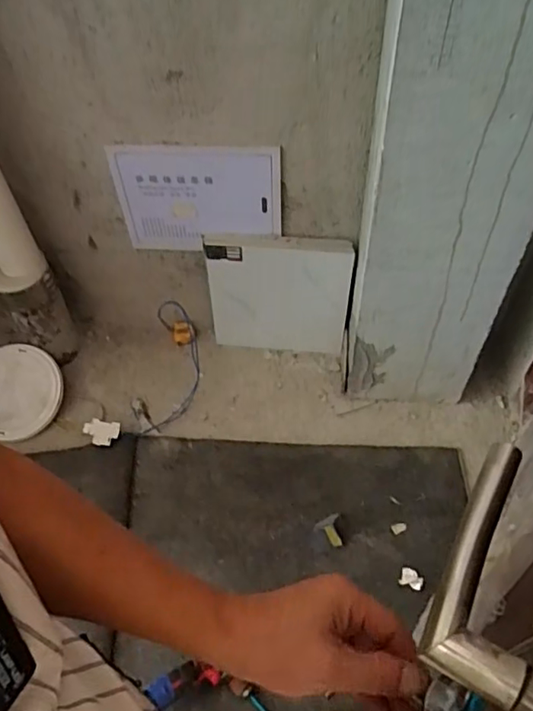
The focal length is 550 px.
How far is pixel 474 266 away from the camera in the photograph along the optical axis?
46.58 inches

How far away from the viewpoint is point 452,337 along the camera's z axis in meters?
1.380

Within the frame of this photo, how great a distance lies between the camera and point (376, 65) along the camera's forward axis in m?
1.166

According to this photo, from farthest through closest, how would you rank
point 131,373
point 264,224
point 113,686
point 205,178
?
point 131,373 → point 264,224 → point 205,178 → point 113,686

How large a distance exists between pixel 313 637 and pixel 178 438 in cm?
121.6

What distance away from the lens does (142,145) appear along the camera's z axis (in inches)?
49.83

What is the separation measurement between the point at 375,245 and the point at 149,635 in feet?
3.305

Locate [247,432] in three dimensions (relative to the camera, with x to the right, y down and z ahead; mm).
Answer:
(-53, 217, 1557)

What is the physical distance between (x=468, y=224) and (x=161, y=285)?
2.936 ft

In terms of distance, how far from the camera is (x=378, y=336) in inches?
55.28

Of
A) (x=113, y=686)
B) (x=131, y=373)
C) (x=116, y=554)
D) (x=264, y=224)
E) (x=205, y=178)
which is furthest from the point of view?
(x=131, y=373)

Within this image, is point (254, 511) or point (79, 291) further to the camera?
point (79, 291)

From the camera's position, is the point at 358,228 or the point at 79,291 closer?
the point at 358,228

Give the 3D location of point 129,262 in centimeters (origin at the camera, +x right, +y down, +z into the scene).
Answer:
(-40.2, -27.4, 161.4)

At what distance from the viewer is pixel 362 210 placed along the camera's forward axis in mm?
1446

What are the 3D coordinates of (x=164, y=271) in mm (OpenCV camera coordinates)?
(-299, -246, 1606)

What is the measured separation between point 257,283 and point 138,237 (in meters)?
0.355

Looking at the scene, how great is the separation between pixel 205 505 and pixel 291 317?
584 mm

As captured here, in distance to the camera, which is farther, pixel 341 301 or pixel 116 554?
pixel 341 301

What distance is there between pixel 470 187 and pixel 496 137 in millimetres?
108

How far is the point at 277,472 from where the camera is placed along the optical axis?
1507mm

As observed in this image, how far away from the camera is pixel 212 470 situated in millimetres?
1506

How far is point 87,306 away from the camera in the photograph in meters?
1.757
